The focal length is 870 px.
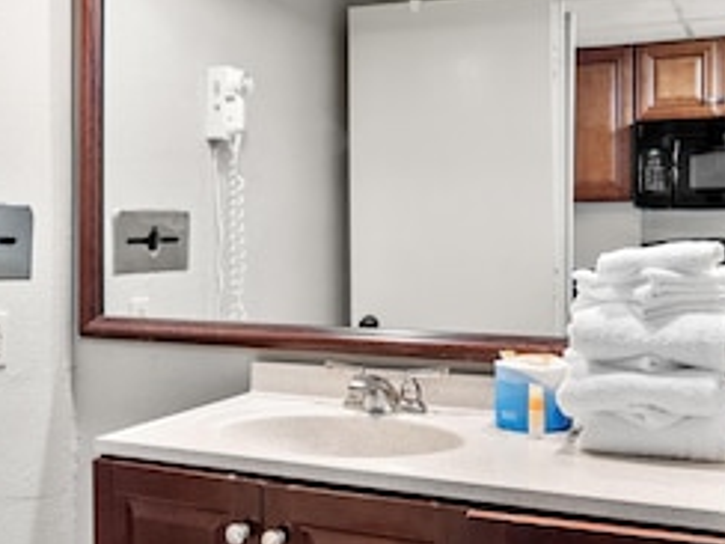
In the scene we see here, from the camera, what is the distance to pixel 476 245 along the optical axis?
5.61 feet

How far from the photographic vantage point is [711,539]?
3.53ft

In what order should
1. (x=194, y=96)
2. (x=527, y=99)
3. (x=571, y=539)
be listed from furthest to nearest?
(x=194, y=96)
(x=527, y=99)
(x=571, y=539)

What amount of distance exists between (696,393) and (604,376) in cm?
14

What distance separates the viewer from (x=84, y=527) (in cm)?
205

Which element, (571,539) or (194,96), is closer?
(571,539)

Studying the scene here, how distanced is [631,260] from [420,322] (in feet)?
1.69

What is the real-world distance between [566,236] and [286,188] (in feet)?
2.07

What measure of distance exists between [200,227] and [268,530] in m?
0.85

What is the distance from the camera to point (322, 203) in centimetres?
187

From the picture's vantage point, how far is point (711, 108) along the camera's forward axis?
1.51 metres

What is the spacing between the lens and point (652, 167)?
1.57 m

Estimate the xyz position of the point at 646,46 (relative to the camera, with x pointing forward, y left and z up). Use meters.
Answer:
(1.57, -0.52, 0.41)

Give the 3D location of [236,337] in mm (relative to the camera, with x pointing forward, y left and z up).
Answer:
(1888, 271, -141)

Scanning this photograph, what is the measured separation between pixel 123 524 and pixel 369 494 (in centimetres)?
46

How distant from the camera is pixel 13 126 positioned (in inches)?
74.0

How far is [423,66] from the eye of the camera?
5.85 ft

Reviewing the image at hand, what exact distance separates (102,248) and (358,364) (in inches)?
26.7

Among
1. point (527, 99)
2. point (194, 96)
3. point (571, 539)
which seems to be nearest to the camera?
point (571, 539)

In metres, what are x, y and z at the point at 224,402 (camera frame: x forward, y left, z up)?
(1.82, 0.28, -0.27)

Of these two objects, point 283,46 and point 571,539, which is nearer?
point 571,539

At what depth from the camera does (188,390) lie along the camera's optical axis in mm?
1952

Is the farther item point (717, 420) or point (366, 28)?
point (366, 28)
